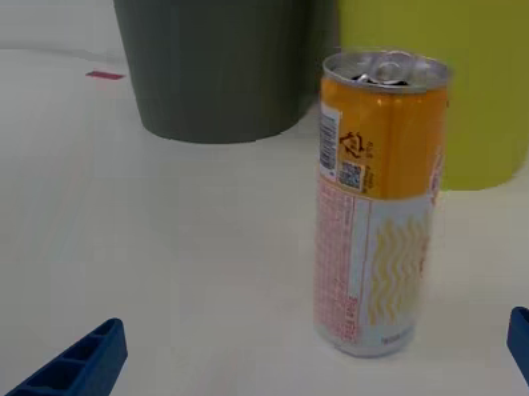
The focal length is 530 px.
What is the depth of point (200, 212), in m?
0.357
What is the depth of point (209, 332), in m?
0.257
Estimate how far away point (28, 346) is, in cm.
24.4
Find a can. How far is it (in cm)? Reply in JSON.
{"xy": [380, 132], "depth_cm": 19.1}
